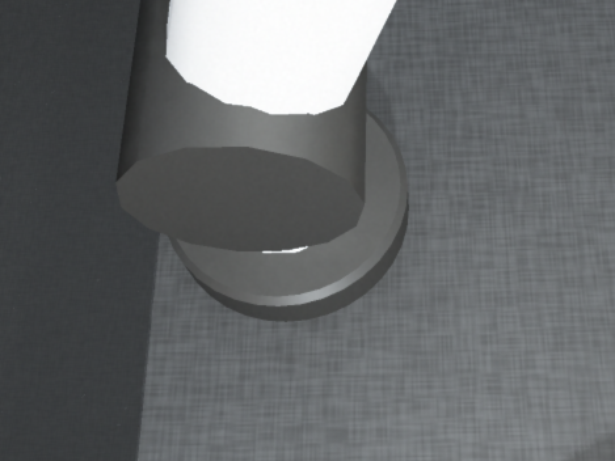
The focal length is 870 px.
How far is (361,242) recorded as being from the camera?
1.538 feet

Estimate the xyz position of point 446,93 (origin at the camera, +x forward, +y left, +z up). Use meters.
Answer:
(0.540, -0.086, 0.085)

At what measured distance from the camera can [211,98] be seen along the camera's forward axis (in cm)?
34.3

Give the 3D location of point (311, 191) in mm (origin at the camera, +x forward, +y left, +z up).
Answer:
(365, -2, 16)

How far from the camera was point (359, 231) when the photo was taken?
0.47 m

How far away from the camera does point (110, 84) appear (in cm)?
154.8

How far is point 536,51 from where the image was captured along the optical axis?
54.4cm

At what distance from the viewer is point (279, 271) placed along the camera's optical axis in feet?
1.54

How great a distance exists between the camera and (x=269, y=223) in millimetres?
396

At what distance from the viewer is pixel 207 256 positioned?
0.48 meters

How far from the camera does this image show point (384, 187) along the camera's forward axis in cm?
48.0

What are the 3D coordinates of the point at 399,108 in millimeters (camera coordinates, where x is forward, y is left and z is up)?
(540, -57, 76)
